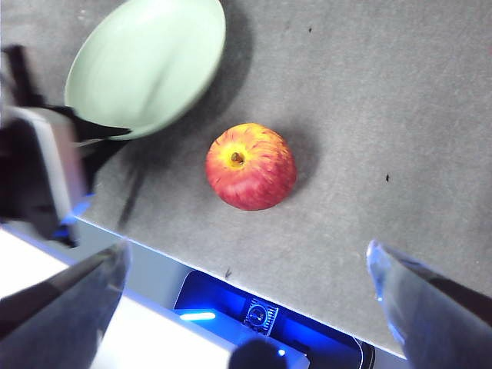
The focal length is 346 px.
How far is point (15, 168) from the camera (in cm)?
23.2
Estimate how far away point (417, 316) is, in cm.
8.3
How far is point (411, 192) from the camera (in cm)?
27.8
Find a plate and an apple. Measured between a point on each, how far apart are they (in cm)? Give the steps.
Plate: pixel (145, 66), depth ≈ 40.7 cm
Apple: pixel (250, 166), depth ≈ 26.0 cm
Gap across the image ≈ 17.5 cm
Depth gap = 40.7 - 26.0 = 14.7 cm
Straight-line distance = sqrt(gap across the image^2 + depth gap^2) = sqrt(17.5^2 + 14.7^2) = 22.9 cm
